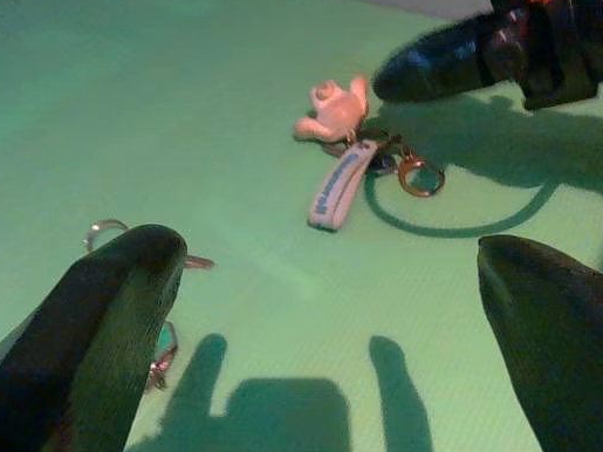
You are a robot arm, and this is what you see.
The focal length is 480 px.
Q: Could you check if the white-and-blue strap tag at (338, 184) is closer to the camera than 100mm?
A: No
B: Yes
A: A
Q: Depth-wise, which is further back, the pale pink figurine charm at (336, 111) or the point at (464, 72)?
A: the pale pink figurine charm at (336, 111)
B: the point at (464, 72)
A: A
Q: What's the camera depth reading for the point at (245, 146)?
A: 277mm
B: 427mm
C: 659mm
A: A
Q: Give me the range from the camera to the point at (453, 439).
A: 172mm
B: 100mm
A: A
